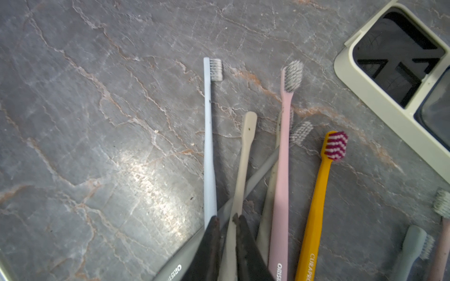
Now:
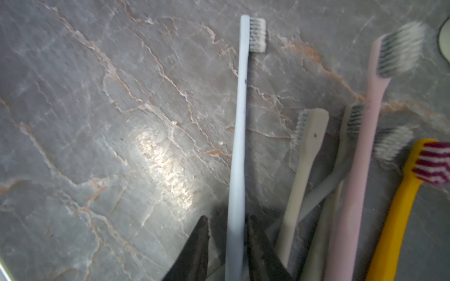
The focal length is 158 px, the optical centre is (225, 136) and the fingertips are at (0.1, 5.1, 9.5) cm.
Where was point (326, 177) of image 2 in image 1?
[265, 162]
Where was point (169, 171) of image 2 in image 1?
[153, 168]
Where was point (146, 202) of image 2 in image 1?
[134, 194]
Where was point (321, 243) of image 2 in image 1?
[267, 211]
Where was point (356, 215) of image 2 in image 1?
[286, 185]
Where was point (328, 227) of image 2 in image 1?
[272, 199]
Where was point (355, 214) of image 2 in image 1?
[283, 186]
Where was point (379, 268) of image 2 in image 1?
[309, 227]
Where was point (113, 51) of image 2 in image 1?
[108, 80]
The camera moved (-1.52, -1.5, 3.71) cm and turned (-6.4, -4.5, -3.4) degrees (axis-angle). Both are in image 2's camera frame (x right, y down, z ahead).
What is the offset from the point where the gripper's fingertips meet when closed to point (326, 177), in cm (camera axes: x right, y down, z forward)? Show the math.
Match in image 1: (265, 162)
Lens distortion: small
Without the rotation = (265, 162) rotated by (6.4, 4.5, 3.4) degrees = (277, 147)
Shift in x = 277 - 326 = -49 px
Pixels from centre = 277 - 225 = 52 px
Depth = (focal length · move right - pixels from centre · move ahead) / shift = (158 · (-1.52) - 52 · 3.71) / (-49) = (-240.16 - 192.92) / (-49) = -433.08 / (-49) = 8.8 cm
Right of the camera ≈ 5.6 cm
Down from the camera ≈ 2.1 cm
From the fingertips = (right, down, depth) - fingertips = (5.6, 2.1, 8.8) - (0.1, 5.1, 9.5) = (5.5, -3.0, -0.7) cm
Would the fingertips close on that exact spot? no
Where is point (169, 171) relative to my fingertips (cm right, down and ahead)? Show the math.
Match in image 1: (153, 168)
Lens distortion: small
Without the rotation = (153, 168) rotated by (6.4, 4.5, 3.4) degrees = (167, 146)
Shift in y = 146 - 171 = -25 px
Pixels from centre = 146 - 136 = 10 px
Depth = (focal length · move down - pixels from centre · move ahead) / shift = (158 · (-1.5) - 10 · 3.71) / (-25) = (-237 - 37.1) / (-25) = -274.1 / (-25) = 11.0 cm
Right of the camera = (x - centre x) · depth / focal length = (169 - 225) · 11.0 / 158 = -3.9 cm
Down from the camera = (y - centre y) · depth / focal length = (171 - 136) · 11.0 / 158 = 2.4 cm
From the fingertips = (right, down, depth) - fingertips = (-3.9, 2.4, 11.0) - (0.1, 5.1, 9.5) = (-4.0, -2.7, 1.5) cm
Would the fingertips close on that exact spot? no
